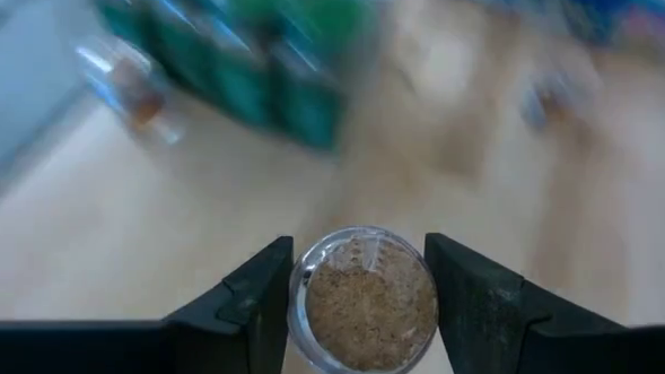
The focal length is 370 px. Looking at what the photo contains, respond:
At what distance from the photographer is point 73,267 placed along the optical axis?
213mm

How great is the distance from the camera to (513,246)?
284mm

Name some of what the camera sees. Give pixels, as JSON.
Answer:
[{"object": "clear-lidded spice jar", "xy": [364, 306]}]

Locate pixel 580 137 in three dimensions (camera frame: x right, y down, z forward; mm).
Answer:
(226, -45, 335)

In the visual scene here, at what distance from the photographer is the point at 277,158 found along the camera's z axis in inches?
10.02

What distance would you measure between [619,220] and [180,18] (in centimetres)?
35.5

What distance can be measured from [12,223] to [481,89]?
1.264 feet

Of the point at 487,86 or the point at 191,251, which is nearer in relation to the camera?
the point at 191,251

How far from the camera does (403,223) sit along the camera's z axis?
0.286m

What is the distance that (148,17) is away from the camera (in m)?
0.214

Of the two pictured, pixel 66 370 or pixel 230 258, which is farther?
pixel 230 258

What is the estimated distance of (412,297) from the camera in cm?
8.2

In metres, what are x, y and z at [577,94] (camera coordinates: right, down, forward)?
(0.239, -0.090, 0.359)

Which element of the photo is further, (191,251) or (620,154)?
(620,154)

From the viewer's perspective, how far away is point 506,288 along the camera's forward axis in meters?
0.071

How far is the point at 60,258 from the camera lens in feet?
0.704

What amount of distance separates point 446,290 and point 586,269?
10.01 inches

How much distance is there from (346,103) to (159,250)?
150 millimetres
